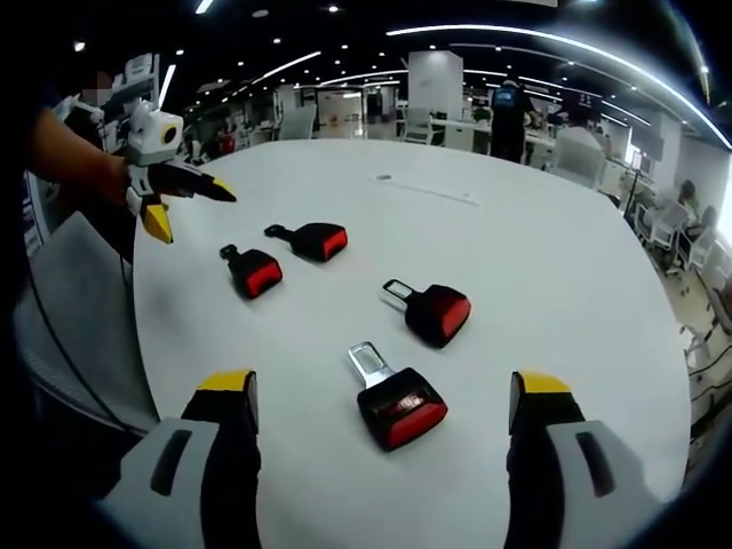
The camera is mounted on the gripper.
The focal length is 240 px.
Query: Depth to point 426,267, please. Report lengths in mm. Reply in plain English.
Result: Roughly 310 millimetres from the viewpoint.
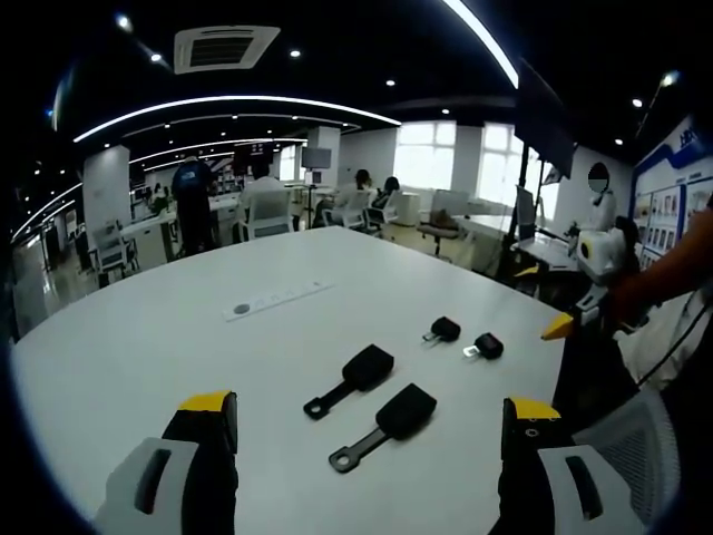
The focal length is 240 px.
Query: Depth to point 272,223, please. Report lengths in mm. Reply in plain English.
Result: Roughly 2218 millimetres from the viewpoint.
